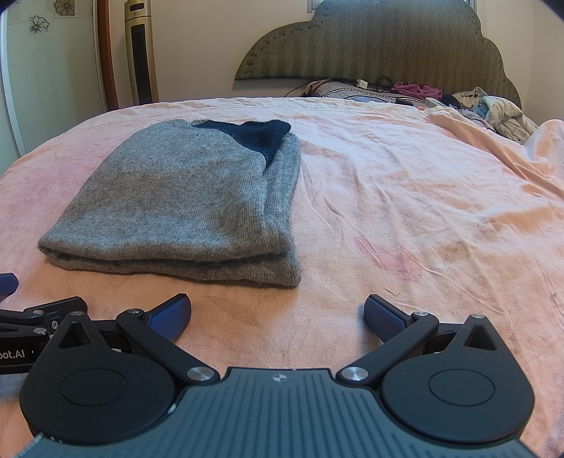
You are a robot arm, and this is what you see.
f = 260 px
the headboard at column 381, row 41 range from camera:
101.4 cm
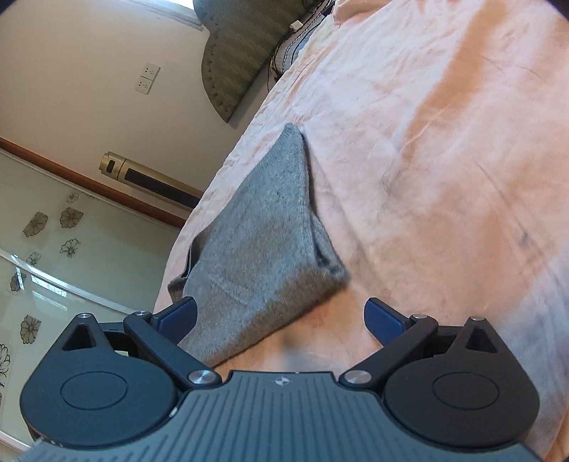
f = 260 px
the sheet at column 426, row 160 range from camera:
13.0 cm
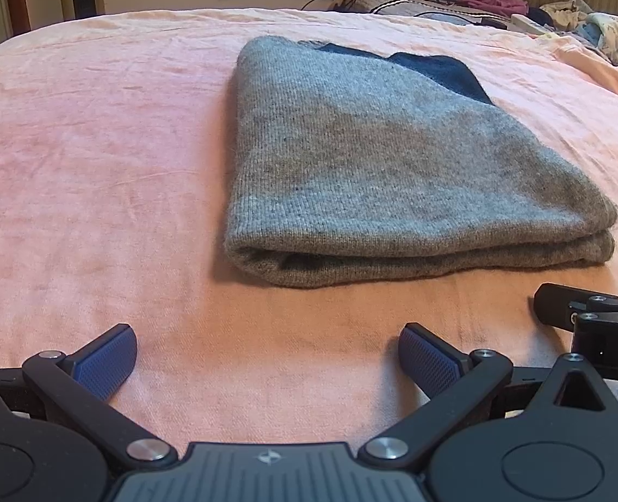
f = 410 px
the spot at column 462, row 396 range from camera:
7.9 cm
